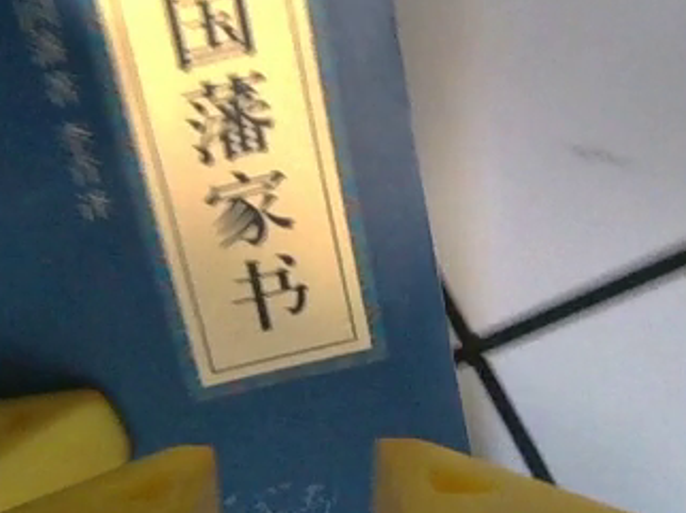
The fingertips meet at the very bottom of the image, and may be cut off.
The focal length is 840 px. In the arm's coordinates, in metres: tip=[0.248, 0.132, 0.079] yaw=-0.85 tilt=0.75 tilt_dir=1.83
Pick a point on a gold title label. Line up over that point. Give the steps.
Gold title label: at (209, 88)
Where the gripper would land: (546, 326)
Error right in the image ≈ -0.029 m
Error up in the image ≈ 0.043 m
Image right, in the arm's axes = (cos(yaw), sin(yaw)) = (cos(-0.85), sin(-0.85)) = (0.660, -0.751)
Image up, in the arm's axes = (-sin(yaw), cos(yaw)) = (0.751, 0.660)
Move = error right × image right + error up × image up = -0.029 × (0.660, -0.751) + 0.043 × (0.751, 0.660) = (0.013, 0.050) m
New position = tip + move = (0.248, 0.132) + (0.013, 0.050) = (0.261, 0.182) m
Distance to move = √(0.013² + 0.050²) = 0.052 m
Lined up before the move (within 0.02 m)? 0.052 ≥ 0.02, so no
